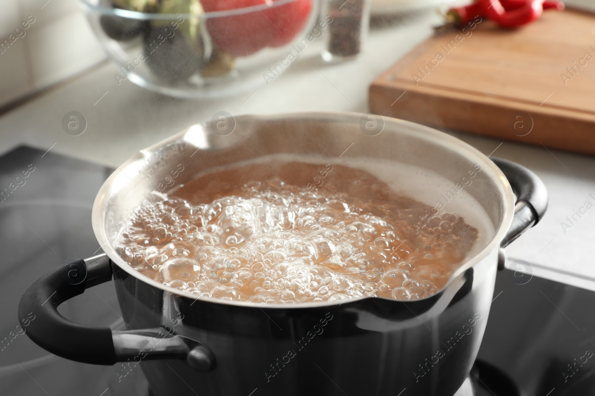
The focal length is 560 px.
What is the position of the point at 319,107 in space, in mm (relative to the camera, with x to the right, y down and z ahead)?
(32, -128, 795)

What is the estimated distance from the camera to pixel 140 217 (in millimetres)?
464

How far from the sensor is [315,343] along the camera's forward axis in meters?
0.30

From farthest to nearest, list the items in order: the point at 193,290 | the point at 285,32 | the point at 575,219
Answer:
the point at 285,32
the point at 575,219
the point at 193,290

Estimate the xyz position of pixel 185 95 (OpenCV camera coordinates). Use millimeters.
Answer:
(-152, -140, 762)

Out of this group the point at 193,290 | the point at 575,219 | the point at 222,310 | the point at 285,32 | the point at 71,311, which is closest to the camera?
the point at 222,310

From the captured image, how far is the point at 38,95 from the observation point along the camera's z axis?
0.87m

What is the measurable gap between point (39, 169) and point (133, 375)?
370 mm

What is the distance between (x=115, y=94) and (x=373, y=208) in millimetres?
517

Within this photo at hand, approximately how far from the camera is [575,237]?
60 cm

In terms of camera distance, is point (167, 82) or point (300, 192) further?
point (167, 82)

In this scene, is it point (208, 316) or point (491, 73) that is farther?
point (491, 73)

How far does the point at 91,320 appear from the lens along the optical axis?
1.68ft

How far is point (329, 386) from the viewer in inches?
12.7

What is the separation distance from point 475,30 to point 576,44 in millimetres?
158

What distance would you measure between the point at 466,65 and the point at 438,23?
215 mm

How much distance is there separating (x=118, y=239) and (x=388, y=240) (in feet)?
0.71

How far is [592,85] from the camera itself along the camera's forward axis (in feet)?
2.52

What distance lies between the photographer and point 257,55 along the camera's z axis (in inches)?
29.9

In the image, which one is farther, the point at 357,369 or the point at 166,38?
the point at 166,38

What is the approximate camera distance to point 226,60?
748 millimetres

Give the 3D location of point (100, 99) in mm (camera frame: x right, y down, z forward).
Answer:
(-295, -149, 842)

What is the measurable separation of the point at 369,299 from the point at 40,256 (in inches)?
16.9
